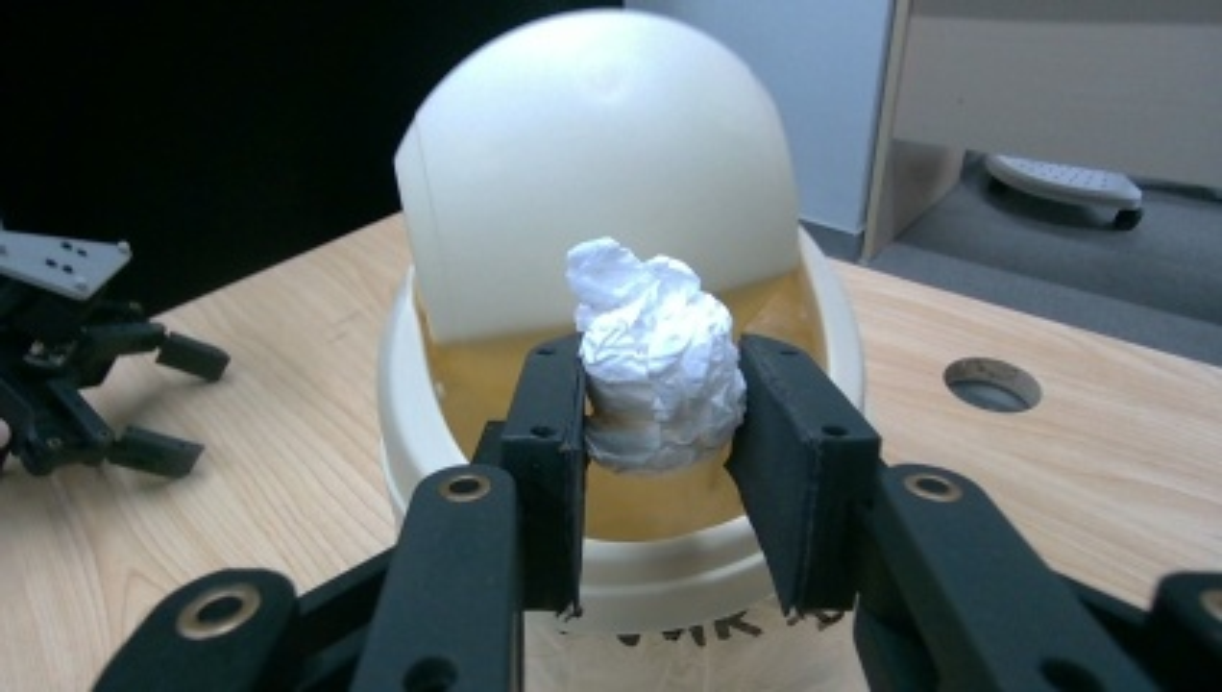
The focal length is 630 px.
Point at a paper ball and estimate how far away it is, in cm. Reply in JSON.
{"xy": [655, 353], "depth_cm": 8.5}
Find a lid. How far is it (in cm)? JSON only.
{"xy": [600, 160], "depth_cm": 12.8}
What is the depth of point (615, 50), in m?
0.13
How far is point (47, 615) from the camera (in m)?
0.30
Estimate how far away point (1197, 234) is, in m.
1.51
